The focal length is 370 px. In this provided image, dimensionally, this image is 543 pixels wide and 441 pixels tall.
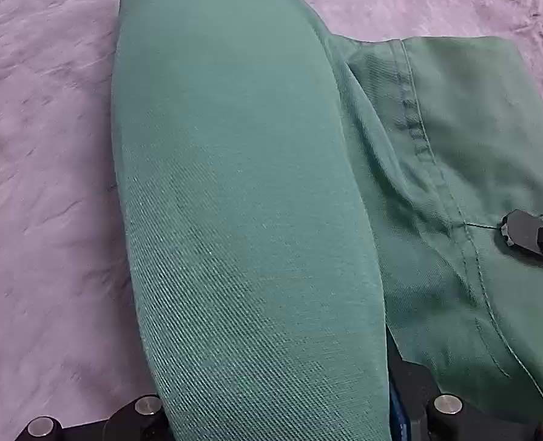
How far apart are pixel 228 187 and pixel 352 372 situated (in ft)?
0.17

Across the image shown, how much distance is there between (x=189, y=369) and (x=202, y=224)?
0.109 feet

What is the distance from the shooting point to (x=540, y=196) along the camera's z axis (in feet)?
0.57

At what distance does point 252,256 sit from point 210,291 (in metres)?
0.01

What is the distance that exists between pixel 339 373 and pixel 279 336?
1.6 cm

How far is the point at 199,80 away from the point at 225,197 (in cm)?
3.9

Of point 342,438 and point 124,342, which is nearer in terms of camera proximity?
point 342,438

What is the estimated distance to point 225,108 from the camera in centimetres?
10.1

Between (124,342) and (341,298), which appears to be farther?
(124,342)

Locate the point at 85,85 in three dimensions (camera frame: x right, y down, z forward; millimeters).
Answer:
(-127, -92, 222)

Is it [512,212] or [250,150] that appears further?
[512,212]

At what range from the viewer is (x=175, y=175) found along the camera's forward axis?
0.09 metres

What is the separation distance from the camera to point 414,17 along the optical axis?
1.631 ft

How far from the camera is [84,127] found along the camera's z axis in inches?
8.46

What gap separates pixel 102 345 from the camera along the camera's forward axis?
0.588 ft

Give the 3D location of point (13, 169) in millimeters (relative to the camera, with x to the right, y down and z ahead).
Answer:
(-154, -32, 185)

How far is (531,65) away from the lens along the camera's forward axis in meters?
0.66

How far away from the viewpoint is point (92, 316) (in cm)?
18.5

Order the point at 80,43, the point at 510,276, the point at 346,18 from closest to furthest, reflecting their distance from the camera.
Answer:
the point at 510,276 < the point at 80,43 < the point at 346,18

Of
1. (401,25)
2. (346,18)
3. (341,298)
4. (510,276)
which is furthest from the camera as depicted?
(401,25)

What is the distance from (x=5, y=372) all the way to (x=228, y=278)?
0.525 feet

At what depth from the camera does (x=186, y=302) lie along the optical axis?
8.2 cm

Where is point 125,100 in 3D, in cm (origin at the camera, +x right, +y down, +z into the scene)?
(-4.6, -3.8, 10.8)
